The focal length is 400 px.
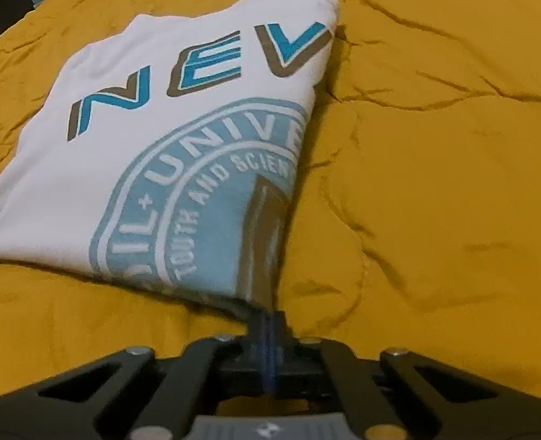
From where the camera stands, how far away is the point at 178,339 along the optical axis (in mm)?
176

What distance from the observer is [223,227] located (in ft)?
0.590

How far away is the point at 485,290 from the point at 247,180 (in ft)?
0.408

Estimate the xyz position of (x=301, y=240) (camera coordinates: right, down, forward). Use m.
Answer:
(0.016, 0.010, 0.203)

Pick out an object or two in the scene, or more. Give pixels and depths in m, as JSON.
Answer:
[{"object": "T-shirt", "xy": [147, 166], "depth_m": 0.206}, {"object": "bedspread", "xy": [488, 134], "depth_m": 0.209}]

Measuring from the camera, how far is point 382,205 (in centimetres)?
19.8

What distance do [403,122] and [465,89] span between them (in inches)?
2.44

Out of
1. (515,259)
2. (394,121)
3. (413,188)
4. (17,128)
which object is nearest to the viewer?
(515,259)

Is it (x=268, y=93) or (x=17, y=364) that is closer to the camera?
(x=17, y=364)

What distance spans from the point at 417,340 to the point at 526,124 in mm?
157

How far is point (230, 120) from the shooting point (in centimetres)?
22.1

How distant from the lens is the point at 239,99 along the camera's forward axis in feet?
0.767

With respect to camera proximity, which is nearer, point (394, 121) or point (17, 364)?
point (17, 364)

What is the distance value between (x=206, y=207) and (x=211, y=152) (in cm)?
3.5

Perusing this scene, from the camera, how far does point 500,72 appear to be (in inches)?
9.60

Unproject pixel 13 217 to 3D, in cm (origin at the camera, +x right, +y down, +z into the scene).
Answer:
(-17.8, -0.2, 23.3)

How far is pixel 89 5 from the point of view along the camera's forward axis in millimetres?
680

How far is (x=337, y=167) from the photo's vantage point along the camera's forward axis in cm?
22.5
